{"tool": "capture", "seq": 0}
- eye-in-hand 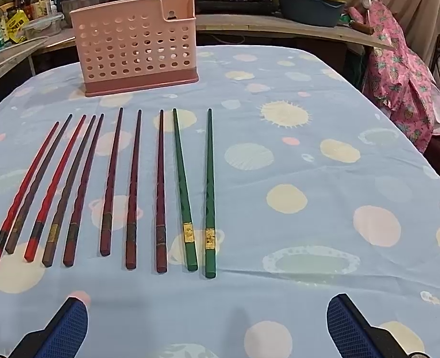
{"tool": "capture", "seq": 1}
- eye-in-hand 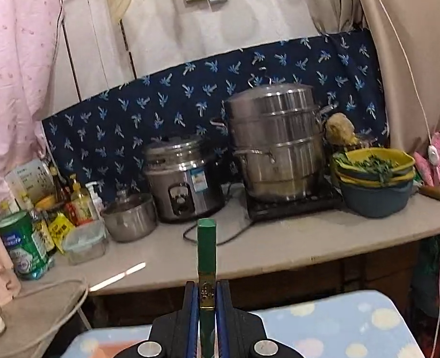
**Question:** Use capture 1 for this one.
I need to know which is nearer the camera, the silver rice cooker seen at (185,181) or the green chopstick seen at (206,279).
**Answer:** The green chopstick

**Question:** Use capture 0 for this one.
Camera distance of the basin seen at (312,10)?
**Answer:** About 811 mm

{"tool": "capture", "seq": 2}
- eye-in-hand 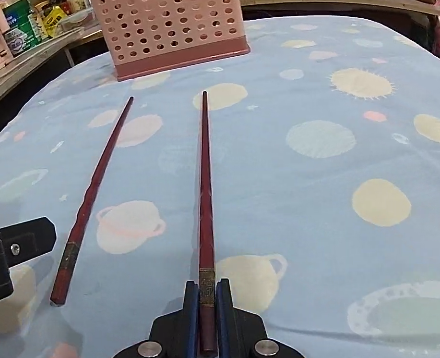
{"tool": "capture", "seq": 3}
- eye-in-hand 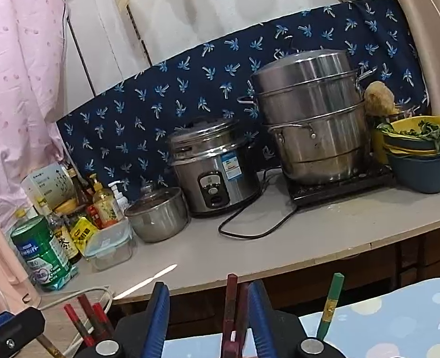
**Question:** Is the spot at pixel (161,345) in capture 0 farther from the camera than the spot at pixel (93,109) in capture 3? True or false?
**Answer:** False

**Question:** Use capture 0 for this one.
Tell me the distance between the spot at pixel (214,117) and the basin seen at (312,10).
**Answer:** About 713 mm

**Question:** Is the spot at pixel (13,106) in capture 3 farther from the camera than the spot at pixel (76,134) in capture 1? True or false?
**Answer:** False

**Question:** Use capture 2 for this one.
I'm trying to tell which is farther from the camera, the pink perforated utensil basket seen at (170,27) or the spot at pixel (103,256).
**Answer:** The pink perforated utensil basket seen at (170,27)

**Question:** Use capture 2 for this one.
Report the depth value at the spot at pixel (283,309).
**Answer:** About 116 mm

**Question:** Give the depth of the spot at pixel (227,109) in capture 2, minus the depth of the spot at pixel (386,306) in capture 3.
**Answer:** -122 mm

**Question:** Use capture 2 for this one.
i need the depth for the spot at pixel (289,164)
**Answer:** About 186 mm

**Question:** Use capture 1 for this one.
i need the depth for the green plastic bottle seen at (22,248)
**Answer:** About 754 mm

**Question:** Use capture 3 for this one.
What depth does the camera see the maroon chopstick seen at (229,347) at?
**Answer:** About 139 mm

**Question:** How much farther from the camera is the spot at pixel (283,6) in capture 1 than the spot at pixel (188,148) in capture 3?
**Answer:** 286 mm

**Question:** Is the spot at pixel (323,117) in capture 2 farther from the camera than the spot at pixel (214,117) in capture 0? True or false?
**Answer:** False

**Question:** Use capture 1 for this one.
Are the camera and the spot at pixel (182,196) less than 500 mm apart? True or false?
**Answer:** False

